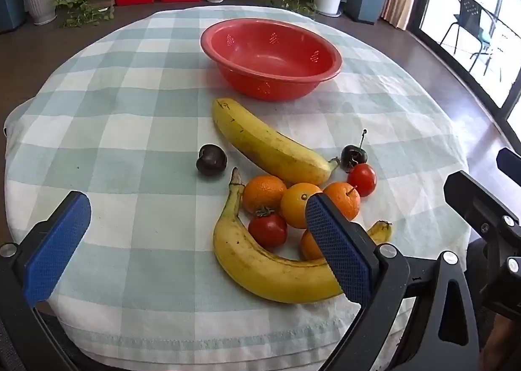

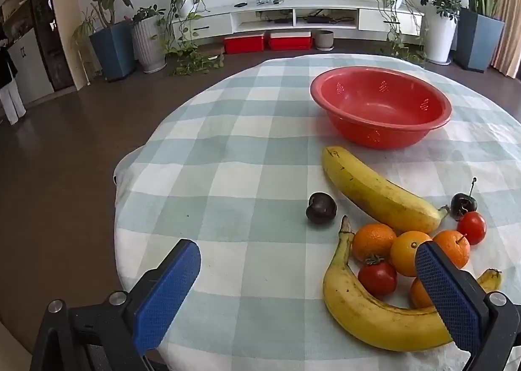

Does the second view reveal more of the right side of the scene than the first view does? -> No.
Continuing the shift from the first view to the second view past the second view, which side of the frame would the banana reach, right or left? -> Right.
